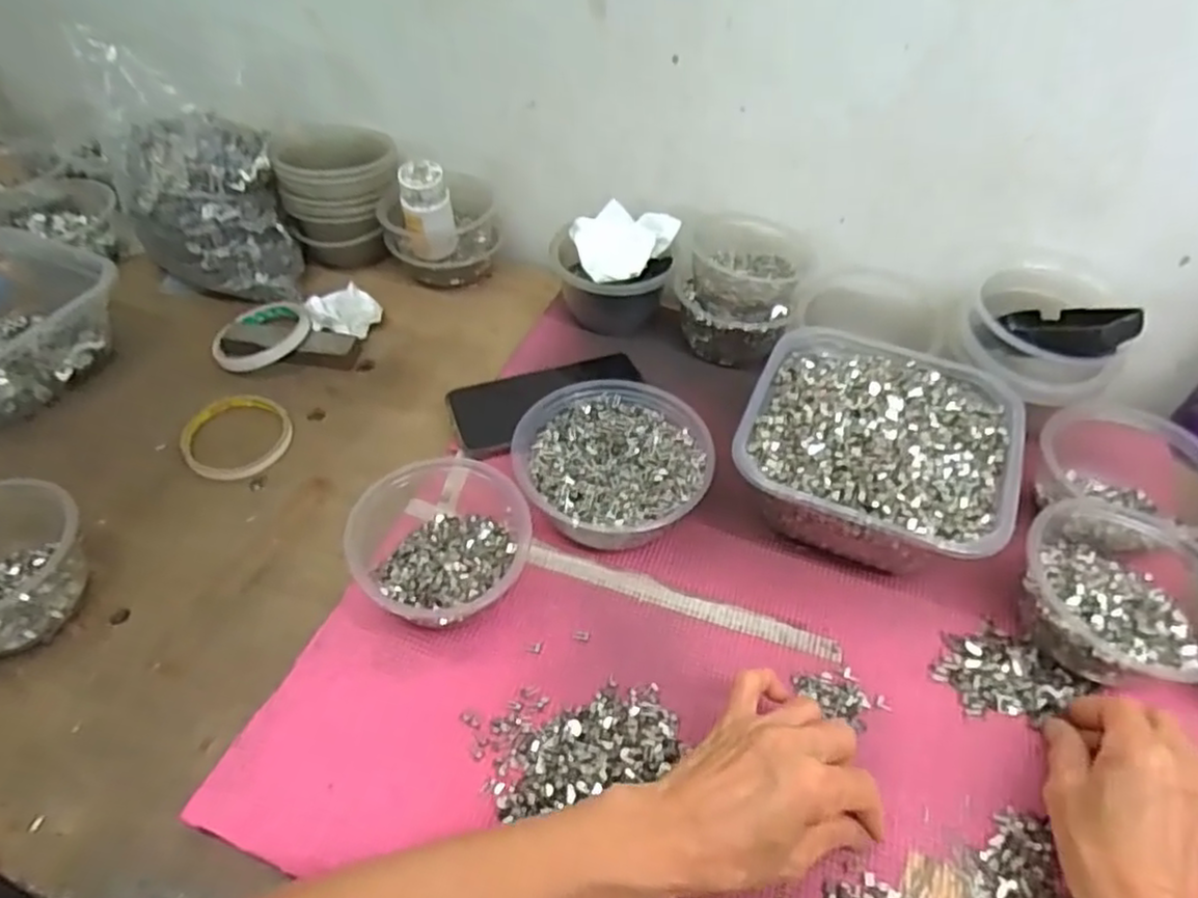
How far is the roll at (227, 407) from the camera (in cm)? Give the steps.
Edges: (179, 438), (293, 438)
Actual size ≈ 9.3 cm
Size in the image = 293 − 179 = 114 px
Focal length ≈ 730 px
Depth = focal length × actual size / size in the image = 730 × 9.3 / 114 = 59.6 cm
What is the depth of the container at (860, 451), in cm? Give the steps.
Edges: (742, 414), (1019, 496)
Actual size ≈ 20.5 cm
Size in the image = √((1019 − 742)² + (496 − 414)²) = 289 px
Depth = focal length × actual size / size in the image = 730 × 20.5 / 289 = 51.8 cm
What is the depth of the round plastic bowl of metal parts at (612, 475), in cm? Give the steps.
Edges: (511, 462), (715, 462)
Actual size ≈ 14.7 cm
Size in the image = 715 − 511 = 204 px
Depth = focal length × actual size / size in the image = 730 × 14.7 / 204 = 52.6 cm
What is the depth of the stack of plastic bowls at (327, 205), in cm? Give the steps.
Edges: (335, 124), (335, 268)
Actual size ≈ 14.2 cm
Size in the image = 268 − 124 = 144 px
Depth = focal length × actual size / size in the image = 730 × 14.2 / 144 = 72.0 cm
